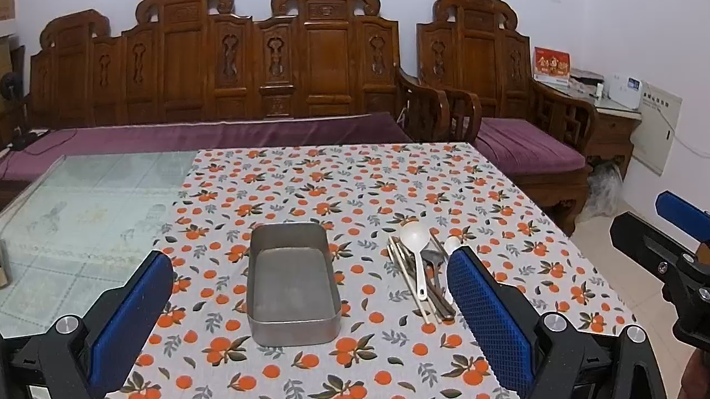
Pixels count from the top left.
[request] Up or down: where is the orange-print cloth located at (398, 397) in the image relative to the metal tin located at (293, 302)?
1. up
2. down
[reply] 2.
[request] Is the metal tin located at (293, 302) less broad than 30 centimeters?
1. No
2. Yes
[reply] 2.
[request] To be at the metal tin located at (293, 302), must the orange-print cloth located at (398, 397) go farther from the camera or closer to it?
1. farther
2. closer
[reply] 1.
